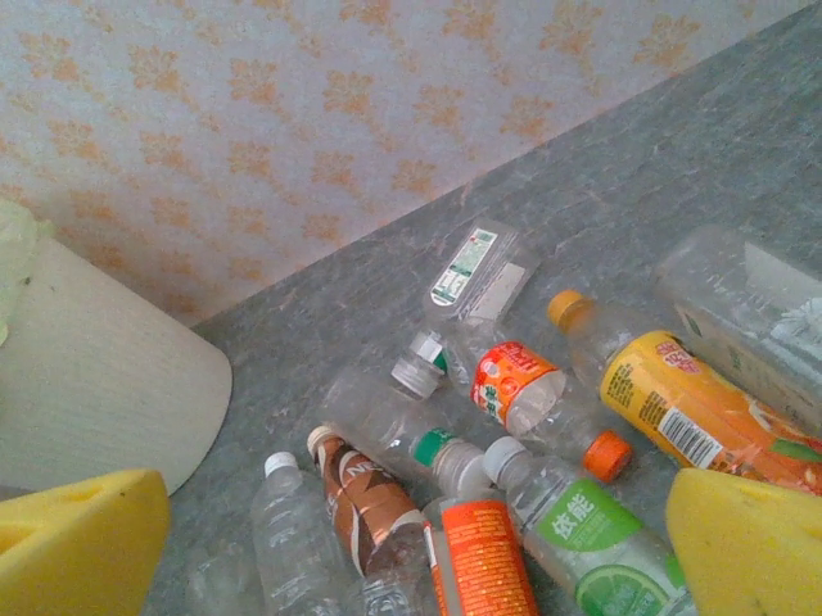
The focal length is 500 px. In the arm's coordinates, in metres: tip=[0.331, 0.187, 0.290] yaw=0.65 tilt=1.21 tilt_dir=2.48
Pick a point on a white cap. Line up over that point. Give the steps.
White cap: at (504, 448)
Where the gripper would land: below the picture
Gap right in the picture: about -0.082 m
Gap up in the picture: about 0.107 m
Picture right, in the arm's axes = (cos(yaw), sin(yaw)) = (cos(0.65), sin(0.65)) = (0.796, 0.605)
Picture up, in the arm's axes = (-sin(yaw), cos(yaw)) = (-0.605, 0.796)
Move = gap right * picture right + gap up * picture up = -0.082 * (0.796, 0.605) + 0.107 * (-0.605, 0.796) = (-0.130, 0.036) m
Goal = tip + move = (0.331, 0.187) + (-0.130, 0.036) = (0.201, 0.223) m
Distance to move = sqrt((-0.130)^2 + 0.036^2) = 0.135 m
Lined up to begin with (within 0.02 m)? 0.135 >= 0.02, so no
